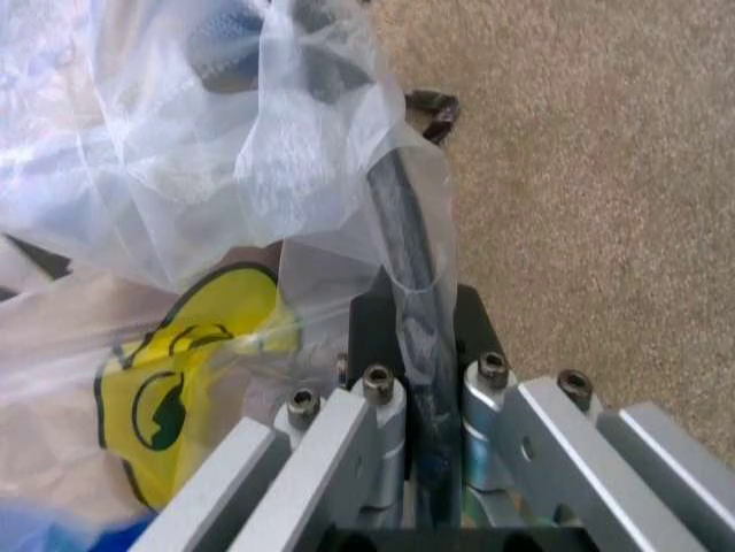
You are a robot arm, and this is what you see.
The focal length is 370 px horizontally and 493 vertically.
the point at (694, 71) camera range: 10.3 inches
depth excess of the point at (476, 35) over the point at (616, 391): 2.7 inches
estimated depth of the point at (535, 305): 11.8 inches
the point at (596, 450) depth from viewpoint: 2.6 inches
